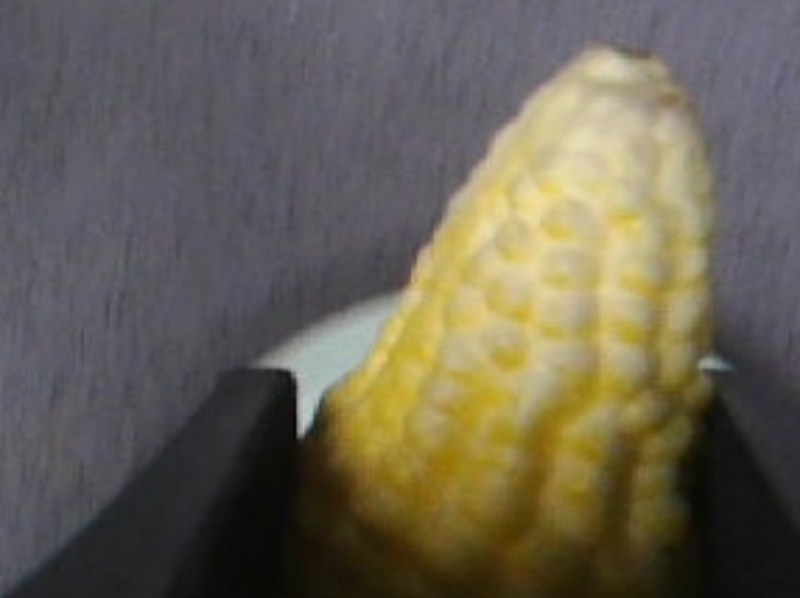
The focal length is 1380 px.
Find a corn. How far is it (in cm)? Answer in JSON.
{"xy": [490, 549], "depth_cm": 10.0}
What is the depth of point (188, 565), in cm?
8.4
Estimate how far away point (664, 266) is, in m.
0.109
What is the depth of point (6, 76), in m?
0.483
